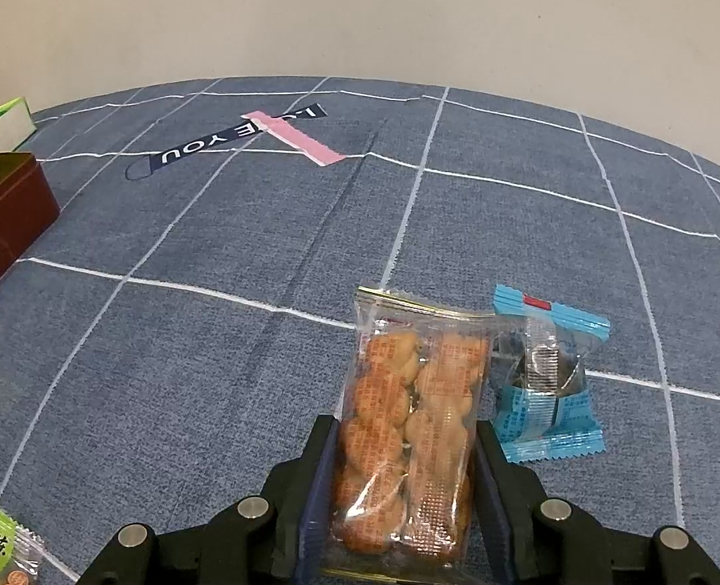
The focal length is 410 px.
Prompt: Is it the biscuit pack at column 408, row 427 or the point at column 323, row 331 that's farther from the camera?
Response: Farther: the point at column 323, row 331

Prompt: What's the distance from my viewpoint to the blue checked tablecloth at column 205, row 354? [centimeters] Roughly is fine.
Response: Around 15 cm.

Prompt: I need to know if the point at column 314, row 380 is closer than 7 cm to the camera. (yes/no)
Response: No.

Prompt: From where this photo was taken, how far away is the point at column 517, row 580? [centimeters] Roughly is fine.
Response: About 6 cm.

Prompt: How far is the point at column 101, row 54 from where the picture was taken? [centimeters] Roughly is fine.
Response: Maybe 41 cm.

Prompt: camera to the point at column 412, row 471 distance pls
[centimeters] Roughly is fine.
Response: Maybe 10 cm.

